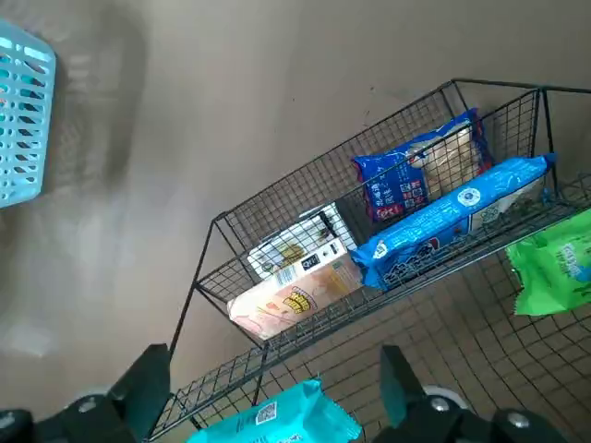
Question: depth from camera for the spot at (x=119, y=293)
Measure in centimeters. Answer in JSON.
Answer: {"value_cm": 63.9}

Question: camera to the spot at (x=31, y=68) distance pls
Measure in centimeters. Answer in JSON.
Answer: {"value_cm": 51.5}

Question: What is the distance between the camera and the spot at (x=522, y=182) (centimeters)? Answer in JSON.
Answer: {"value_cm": 36.6}

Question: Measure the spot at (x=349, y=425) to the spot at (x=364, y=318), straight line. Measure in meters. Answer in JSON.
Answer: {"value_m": 0.378}

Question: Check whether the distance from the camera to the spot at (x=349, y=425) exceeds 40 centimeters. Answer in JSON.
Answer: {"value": false}

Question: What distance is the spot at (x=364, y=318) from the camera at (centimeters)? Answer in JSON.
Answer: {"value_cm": 62.2}

